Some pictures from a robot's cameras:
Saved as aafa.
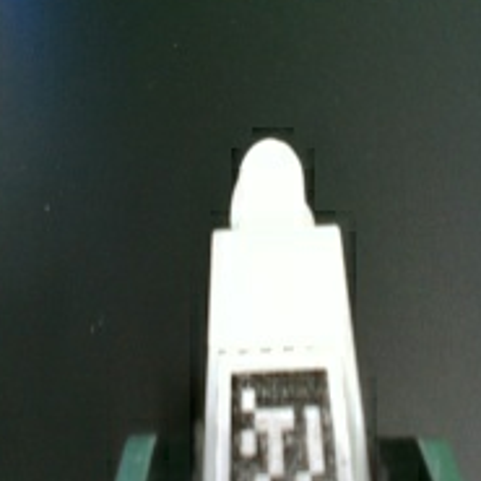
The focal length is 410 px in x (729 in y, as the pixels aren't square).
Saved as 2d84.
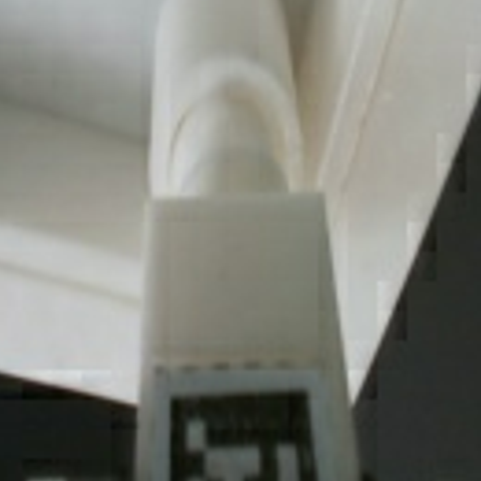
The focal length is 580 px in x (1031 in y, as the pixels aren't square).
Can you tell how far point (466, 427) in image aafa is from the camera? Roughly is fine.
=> 11 cm.
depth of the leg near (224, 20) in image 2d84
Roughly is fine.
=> 12 cm.
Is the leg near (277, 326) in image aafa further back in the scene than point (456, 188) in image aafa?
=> No.
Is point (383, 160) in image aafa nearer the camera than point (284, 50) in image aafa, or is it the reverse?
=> Point (383, 160) in image aafa.
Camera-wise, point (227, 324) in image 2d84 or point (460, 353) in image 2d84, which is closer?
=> Point (227, 324) in image 2d84.
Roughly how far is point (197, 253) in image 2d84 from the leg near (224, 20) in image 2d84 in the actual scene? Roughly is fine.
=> 5 cm.
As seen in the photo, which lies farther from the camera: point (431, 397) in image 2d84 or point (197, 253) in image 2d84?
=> Point (431, 397) in image 2d84.
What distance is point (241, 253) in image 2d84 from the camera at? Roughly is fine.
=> 8 cm.
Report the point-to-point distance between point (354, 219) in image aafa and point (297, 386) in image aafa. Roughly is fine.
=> 8 cm.
